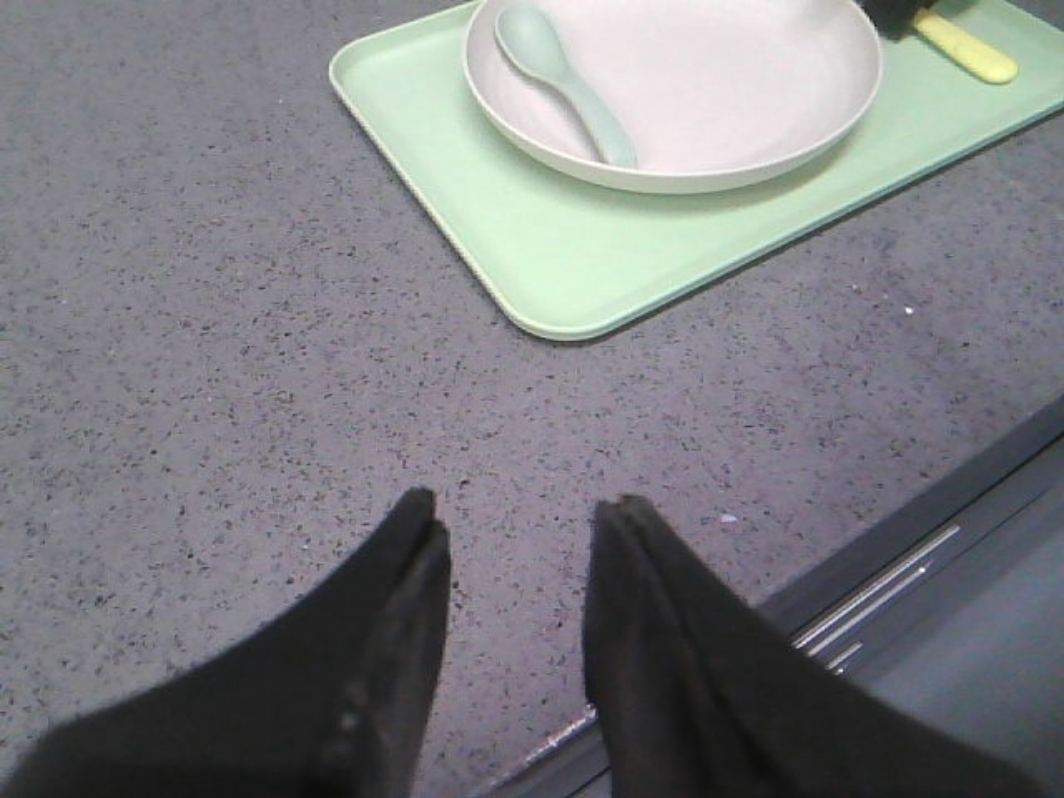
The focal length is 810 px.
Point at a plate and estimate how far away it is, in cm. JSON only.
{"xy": [729, 92], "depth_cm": 45.7}
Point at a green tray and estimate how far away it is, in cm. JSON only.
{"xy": [574, 258], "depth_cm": 38.7}
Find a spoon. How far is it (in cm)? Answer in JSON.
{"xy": [526, 34], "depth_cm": 47.1}
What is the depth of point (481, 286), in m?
0.382
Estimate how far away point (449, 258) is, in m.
0.394
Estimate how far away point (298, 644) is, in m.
0.075
